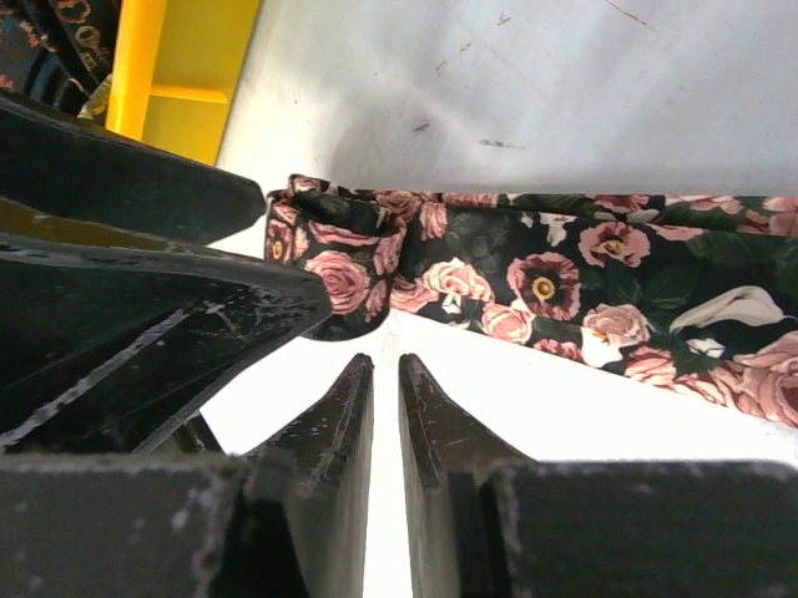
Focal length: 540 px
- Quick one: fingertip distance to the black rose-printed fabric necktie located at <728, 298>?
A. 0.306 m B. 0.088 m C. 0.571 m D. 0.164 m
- B
